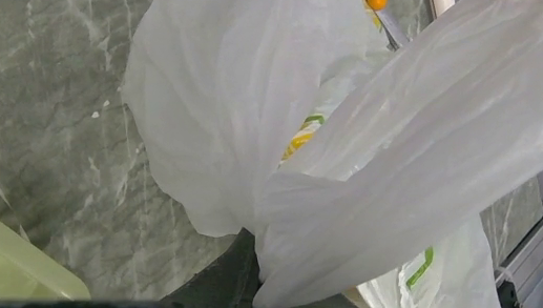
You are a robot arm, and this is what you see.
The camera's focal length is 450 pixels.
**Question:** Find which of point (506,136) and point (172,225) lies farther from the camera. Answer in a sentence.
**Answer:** It's point (172,225).

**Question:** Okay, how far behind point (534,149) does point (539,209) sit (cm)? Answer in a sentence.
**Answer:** It's 56.5 cm farther away.

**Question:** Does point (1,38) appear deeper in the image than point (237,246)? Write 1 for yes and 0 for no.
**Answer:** 1

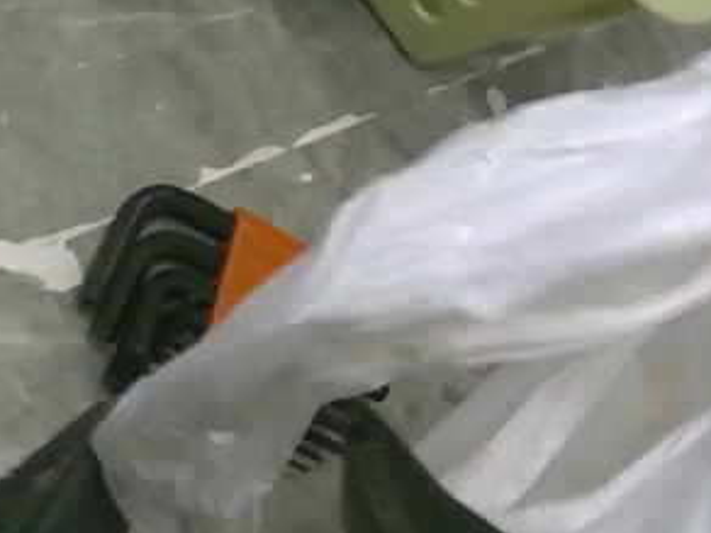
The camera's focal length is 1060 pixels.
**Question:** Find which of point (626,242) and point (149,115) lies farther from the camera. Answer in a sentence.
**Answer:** It's point (149,115).

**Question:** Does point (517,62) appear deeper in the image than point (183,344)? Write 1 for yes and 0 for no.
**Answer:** 1

